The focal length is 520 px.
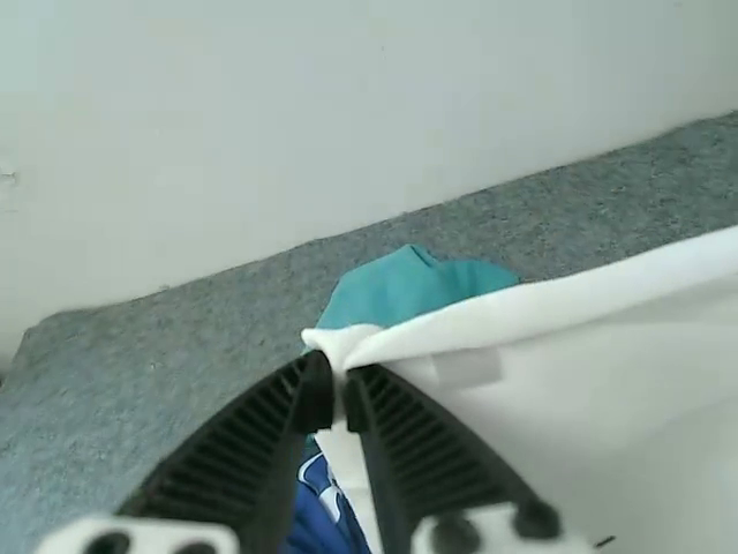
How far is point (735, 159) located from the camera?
48.9 cm

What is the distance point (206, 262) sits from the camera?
1.965 feet

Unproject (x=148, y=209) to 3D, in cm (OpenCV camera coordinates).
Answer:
(-22.9, -7.3, 54.5)

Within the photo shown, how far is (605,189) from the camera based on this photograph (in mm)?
514

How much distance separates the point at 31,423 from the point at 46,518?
0.406ft

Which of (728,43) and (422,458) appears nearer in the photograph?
(422,458)

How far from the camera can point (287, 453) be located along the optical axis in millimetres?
100

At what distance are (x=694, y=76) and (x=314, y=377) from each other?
1.819 feet

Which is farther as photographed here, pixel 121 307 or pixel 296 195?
pixel 121 307

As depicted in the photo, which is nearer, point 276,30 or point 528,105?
point 276,30

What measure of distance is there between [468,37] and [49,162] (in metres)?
0.409

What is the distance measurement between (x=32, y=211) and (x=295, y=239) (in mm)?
267

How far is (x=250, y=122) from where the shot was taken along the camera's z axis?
1.621ft

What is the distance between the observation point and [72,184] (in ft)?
1.697

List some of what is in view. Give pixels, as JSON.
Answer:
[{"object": "small white tag", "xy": [467, 367]}]

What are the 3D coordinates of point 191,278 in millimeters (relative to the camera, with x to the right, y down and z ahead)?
(-207, -1, 613)

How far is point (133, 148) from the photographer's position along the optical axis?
0.499 m

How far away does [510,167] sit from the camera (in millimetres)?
556
